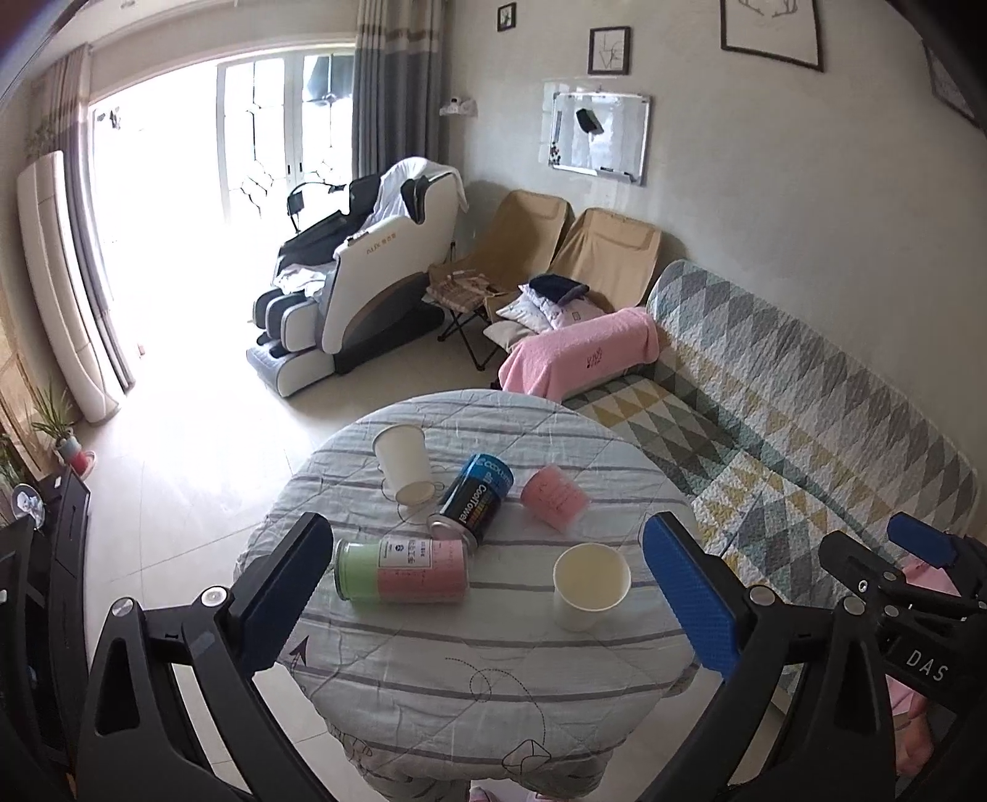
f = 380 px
Which is nearer in depth, the massage chair or the green-and-pink can located at (x=401, y=571)?
A: the green-and-pink can
B: the massage chair
=> A
Which is nearer in depth, the quilted sofa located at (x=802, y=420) or the round table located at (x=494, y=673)?
A: the round table
B: the quilted sofa
=> A
Which is nearer in depth, the white paper cup located at (x=591, y=585) or the pink cup located at (x=554, y=497)?
A: the pink cup
B: the white paper cup
=> B
How wide is the pink cup located at (x=554, y=497), for grasping purposes?
A: 7.2cm
B: 12.7cm
=> A
